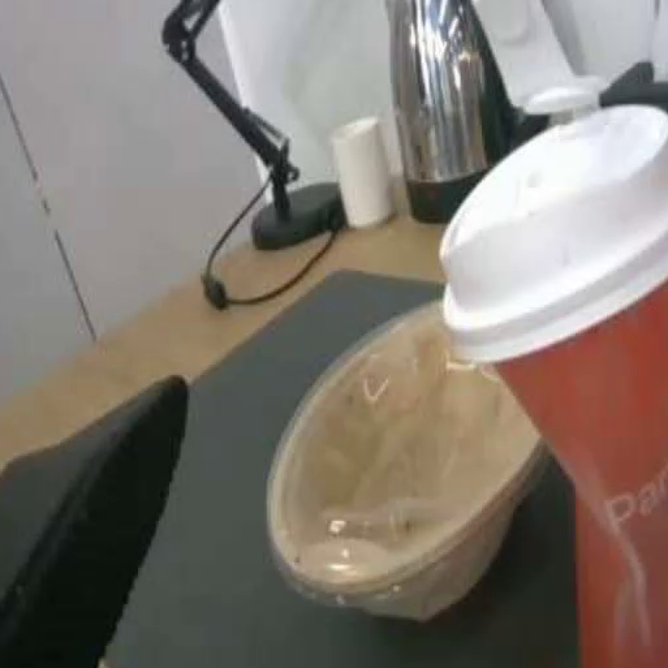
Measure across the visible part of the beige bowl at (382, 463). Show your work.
Physical size ≈ 13.8 cm
Endpoints: (316, 384), (477, 578)
Apparent size = √((477 - 316)² + (578 - 384)²) = 252 px
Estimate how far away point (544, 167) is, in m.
0.179
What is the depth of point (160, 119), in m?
1.275
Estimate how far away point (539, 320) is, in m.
0.160
